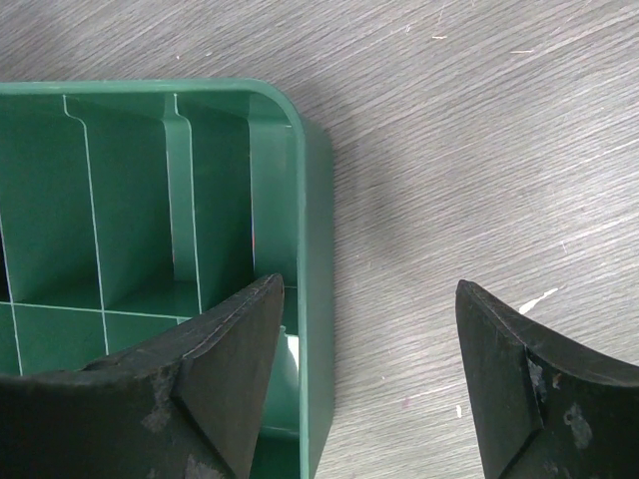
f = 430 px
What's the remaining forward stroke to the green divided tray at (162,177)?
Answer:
Roughly 131 millimeters.
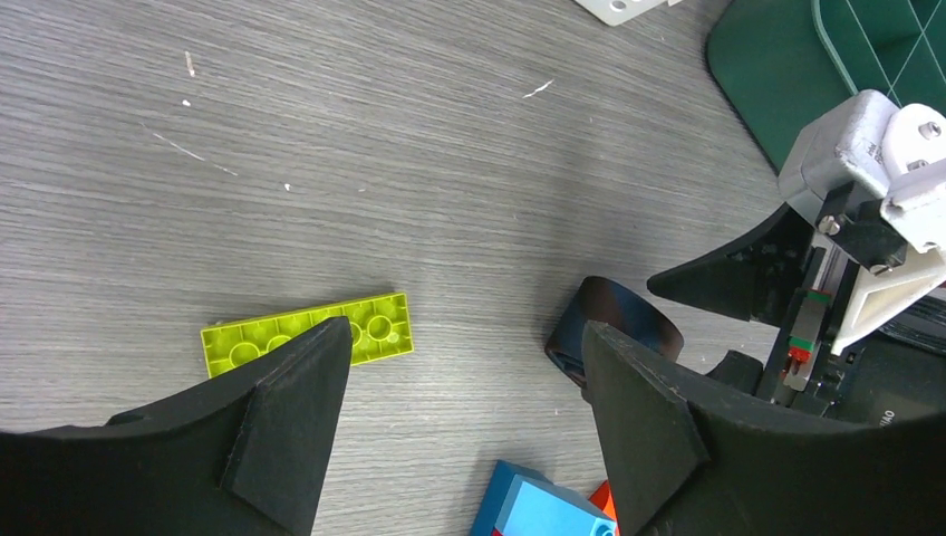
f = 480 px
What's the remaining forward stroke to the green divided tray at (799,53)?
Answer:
Roughly 208 millimeters.
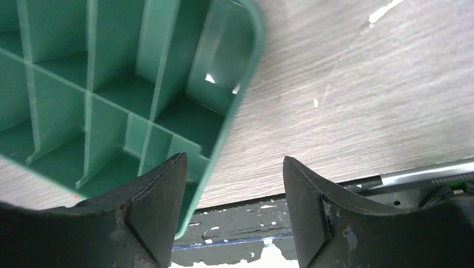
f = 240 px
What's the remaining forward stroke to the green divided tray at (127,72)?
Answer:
Roughly 124 millimeters.
